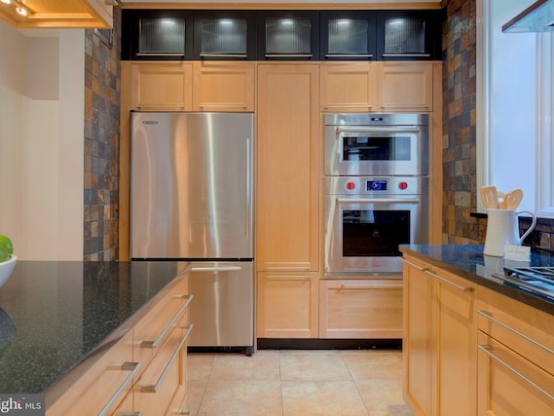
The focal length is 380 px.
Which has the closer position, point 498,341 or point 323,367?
point 498,341

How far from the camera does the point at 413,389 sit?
6.45ft

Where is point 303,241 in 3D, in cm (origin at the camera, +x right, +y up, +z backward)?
(21, -26, -299)

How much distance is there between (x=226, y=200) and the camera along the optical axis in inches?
115

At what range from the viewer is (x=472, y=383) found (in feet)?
4.56

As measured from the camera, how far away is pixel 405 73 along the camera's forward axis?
9.76 ft

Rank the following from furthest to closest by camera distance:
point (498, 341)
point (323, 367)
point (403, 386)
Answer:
1. point (323, 367)
2. point (403, 386)
3. point (498, 341)

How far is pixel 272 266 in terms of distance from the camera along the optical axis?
299cm

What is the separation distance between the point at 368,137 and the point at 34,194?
282 cm

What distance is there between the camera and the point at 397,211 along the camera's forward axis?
297 cm

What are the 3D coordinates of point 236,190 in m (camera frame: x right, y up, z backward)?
(-0.31, 0.13, -2.91)

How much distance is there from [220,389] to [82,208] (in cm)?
144

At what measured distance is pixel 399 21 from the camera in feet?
9.79

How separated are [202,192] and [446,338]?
197cm

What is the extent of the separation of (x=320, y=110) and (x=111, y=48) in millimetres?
1605

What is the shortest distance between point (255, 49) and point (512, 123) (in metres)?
1.90

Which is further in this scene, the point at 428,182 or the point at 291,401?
the point at 428,182

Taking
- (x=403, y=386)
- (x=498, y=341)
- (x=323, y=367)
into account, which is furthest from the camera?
(x=323, y=367)

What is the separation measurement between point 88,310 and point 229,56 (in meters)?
2.46

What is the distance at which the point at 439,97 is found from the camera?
116 inches

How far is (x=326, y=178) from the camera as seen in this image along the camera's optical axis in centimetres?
298

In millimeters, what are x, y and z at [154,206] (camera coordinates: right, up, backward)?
(-931, 15, -2930)

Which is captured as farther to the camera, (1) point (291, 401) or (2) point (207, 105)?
(2) point (207, 105)
